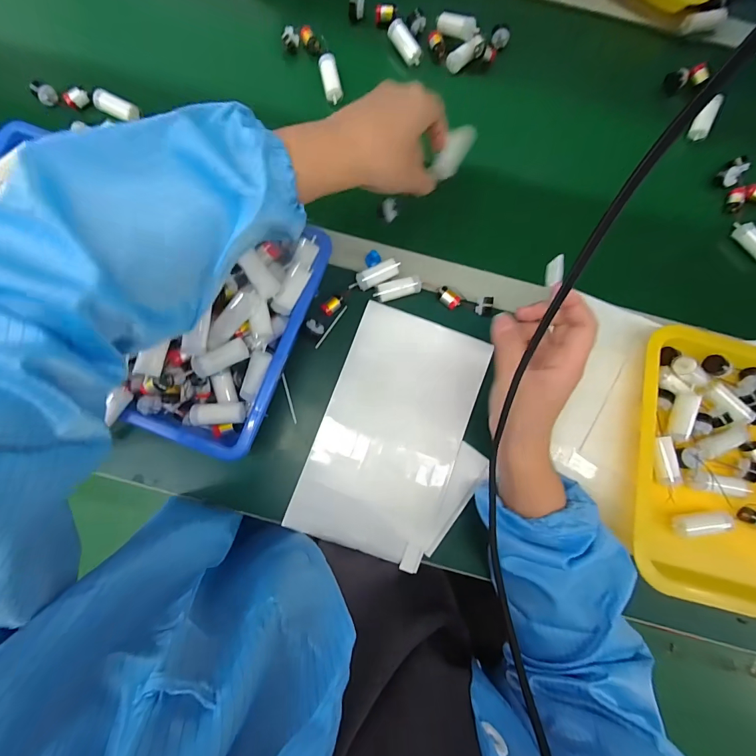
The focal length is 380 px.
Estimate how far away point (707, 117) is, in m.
0.473
